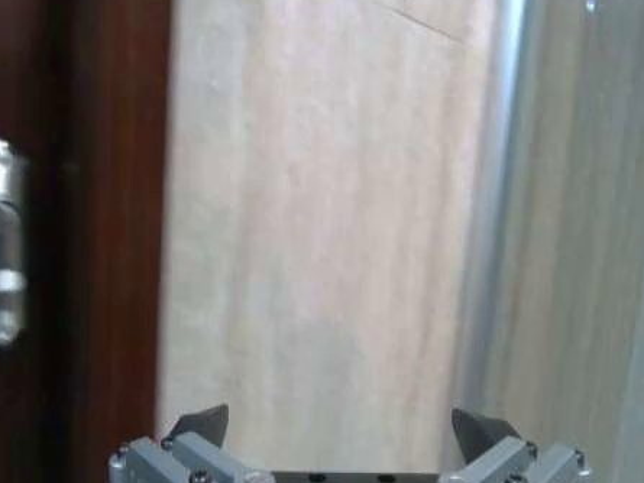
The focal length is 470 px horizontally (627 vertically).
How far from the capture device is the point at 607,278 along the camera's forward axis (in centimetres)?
64.0

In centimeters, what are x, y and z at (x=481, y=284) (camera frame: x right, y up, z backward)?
(24.5, -5.0, -73.0)

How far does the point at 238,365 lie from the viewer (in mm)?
521

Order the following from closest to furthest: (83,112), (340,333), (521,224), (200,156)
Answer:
1. (83,112)
2. (200,156)
3. (340,333)
4. (521,224)

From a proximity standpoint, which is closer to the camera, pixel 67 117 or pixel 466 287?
pixel 67 117

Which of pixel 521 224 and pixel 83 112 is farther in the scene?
pixel 521 224

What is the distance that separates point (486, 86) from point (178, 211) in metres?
0.492

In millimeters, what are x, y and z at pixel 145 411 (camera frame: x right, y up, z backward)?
(-168, -121, -445)

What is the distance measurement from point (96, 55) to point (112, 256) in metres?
0.128

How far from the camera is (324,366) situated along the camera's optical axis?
59.3cm

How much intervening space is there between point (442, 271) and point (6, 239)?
0.546 metres

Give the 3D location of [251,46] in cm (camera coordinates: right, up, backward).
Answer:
(-7.2, 14.9, -48.9)

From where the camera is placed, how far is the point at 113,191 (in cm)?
41.1

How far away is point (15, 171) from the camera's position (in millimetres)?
462

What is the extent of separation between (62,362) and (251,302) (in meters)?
0.188

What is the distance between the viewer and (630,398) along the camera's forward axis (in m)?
0.613

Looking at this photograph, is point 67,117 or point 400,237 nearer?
point 67,117

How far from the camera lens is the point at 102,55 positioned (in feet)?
1.305

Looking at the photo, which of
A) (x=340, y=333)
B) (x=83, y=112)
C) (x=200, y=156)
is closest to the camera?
(x=83, y=112)

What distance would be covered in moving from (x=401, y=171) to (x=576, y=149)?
0.247 m

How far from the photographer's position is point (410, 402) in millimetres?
698

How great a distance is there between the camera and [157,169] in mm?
427

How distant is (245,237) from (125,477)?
356 millimetres
